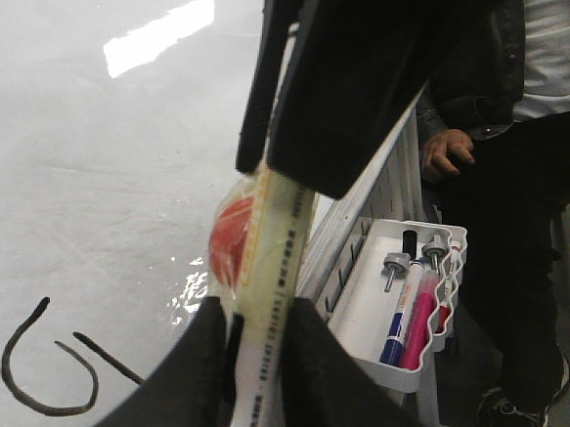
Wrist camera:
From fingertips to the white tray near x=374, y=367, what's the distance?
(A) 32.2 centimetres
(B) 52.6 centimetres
A
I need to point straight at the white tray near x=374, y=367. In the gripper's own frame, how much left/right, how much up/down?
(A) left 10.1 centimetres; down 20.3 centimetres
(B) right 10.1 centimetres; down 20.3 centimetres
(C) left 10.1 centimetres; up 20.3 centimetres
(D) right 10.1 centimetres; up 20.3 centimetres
B
